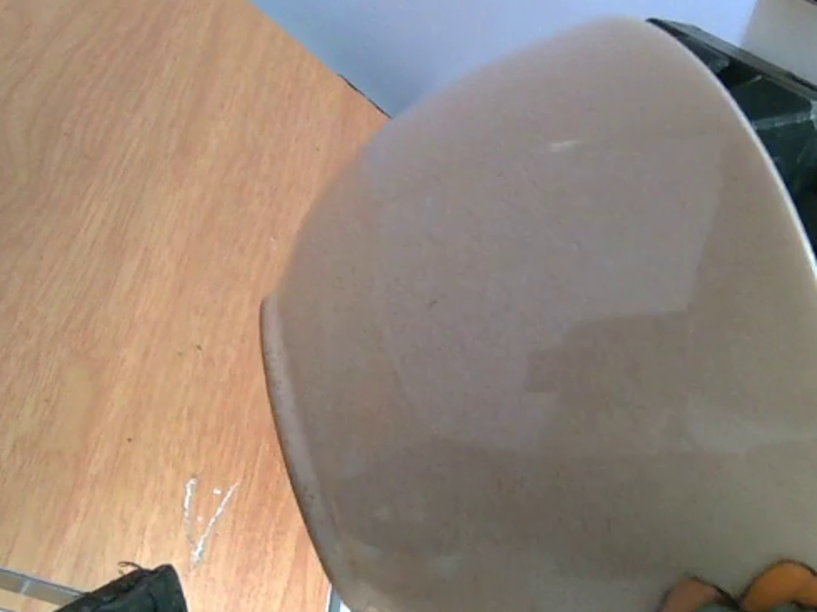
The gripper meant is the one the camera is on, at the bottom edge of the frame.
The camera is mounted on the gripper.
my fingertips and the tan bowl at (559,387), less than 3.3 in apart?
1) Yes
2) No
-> 1
